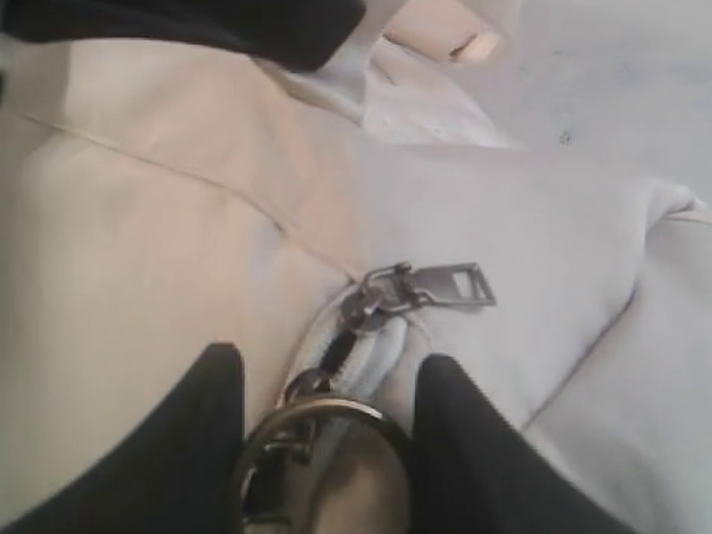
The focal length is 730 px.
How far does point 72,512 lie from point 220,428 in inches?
0.95

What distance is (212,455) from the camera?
0.085m

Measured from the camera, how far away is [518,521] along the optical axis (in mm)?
74

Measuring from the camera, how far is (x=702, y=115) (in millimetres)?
388

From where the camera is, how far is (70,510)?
2.83 inches

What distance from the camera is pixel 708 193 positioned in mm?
374

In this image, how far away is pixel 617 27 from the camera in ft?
1.348

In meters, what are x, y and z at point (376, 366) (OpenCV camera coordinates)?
(0.003, 0.015, 0.112)

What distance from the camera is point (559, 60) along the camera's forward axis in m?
0.410

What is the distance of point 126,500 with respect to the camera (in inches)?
2.88

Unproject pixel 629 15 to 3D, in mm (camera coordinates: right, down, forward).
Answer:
(154, -142, 412)

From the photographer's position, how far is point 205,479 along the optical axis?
80 millimetres

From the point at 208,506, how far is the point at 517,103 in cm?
36.4

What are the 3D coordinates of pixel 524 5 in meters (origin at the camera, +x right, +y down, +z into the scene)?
(0.098, -0.153, 0.424)
